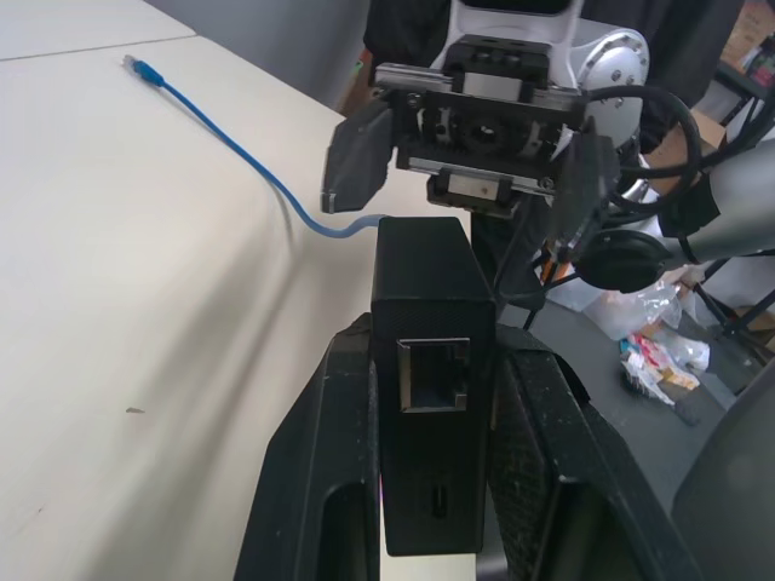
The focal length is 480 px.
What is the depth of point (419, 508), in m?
0.088
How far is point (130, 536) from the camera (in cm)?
15.5
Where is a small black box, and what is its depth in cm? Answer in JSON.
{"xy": [431, 299], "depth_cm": 7.9}
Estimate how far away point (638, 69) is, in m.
0.248
